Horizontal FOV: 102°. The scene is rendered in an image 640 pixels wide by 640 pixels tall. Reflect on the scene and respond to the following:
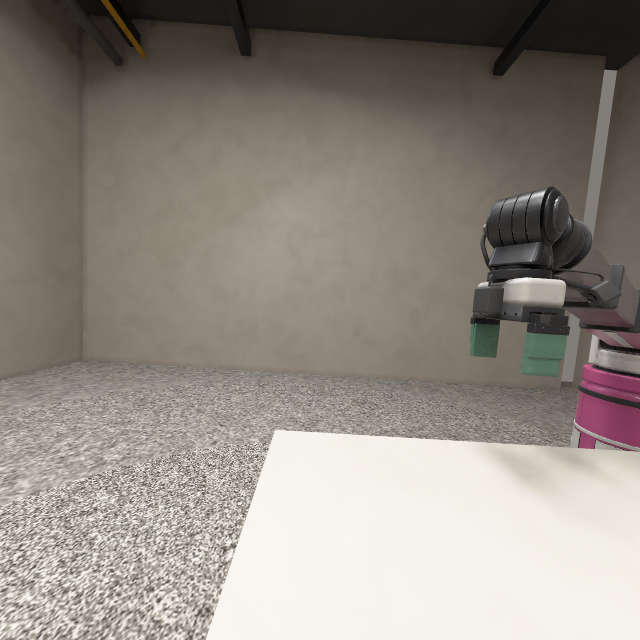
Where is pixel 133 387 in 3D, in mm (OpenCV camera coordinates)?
(-1823, 660, 2502)

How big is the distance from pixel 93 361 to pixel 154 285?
4.127ft

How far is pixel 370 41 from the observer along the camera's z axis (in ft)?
9.996

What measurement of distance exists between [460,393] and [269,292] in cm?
259.0

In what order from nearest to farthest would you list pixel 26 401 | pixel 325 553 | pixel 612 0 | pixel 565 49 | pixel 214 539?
pixel 325 553 < pixel 214 539 < pixel 26 401 < pixel 612 0 < pixel 565 49

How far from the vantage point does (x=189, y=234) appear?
10.491 ft

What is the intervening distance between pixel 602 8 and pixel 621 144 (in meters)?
1.417

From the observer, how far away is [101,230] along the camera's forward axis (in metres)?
3.186

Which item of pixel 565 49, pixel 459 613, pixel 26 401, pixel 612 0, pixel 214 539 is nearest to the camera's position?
pixel 459 613

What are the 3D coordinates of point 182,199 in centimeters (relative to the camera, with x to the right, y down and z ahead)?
(-170.0, -149.0, 316.6)

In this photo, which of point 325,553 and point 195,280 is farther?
point 195,280

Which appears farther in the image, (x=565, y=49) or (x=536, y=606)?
(x=565, y=49)

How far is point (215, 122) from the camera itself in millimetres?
3102

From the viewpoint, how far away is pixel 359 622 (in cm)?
17.0

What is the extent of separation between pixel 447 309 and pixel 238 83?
3767mm

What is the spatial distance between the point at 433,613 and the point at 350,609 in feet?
0.190

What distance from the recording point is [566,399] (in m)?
3.013

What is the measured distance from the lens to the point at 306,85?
3078 millimetres

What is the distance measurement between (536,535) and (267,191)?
353.4 centimetres

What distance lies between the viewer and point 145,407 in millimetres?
2095

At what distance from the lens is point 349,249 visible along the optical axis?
3.226m

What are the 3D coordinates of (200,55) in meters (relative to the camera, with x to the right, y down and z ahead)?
(-1.421, -3.145, 3.045)

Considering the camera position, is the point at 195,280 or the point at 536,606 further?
the point at 195,280
